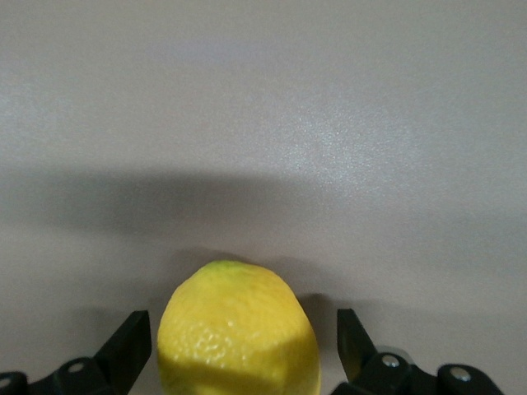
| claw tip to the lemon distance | 2 inches |
